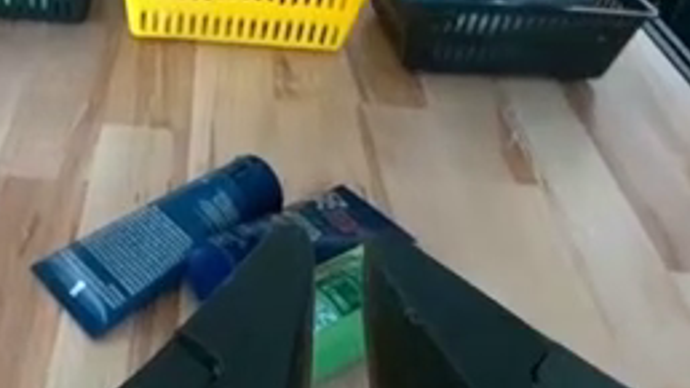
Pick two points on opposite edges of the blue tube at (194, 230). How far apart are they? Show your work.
True size ~ 10.1 cm
Edges: (62, 302), (279, 186)
Size in pixels = sqrt((279 - 62)**2 + (302 - 186)**2) = 246 px
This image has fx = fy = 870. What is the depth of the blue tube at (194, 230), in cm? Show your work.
Distance = focal length * true size / size in pixels = 870 * 10.1 / 246 = 35.7 cm
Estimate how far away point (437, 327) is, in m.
0.078
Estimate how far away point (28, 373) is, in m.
0.302
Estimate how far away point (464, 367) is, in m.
0.070
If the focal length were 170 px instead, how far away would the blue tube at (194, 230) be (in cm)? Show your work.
Distance = focal length * true size / size in pixels = 170 * 10.1 / 246 = 7.0 cm
